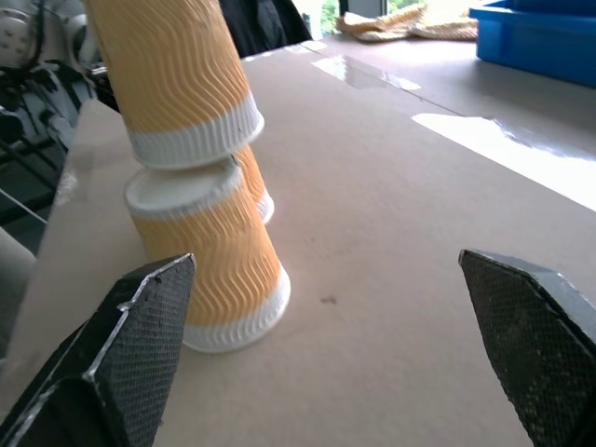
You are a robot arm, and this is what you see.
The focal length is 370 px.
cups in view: YES.
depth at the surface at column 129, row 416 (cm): 6
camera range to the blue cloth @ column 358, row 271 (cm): No blue cloth in view.
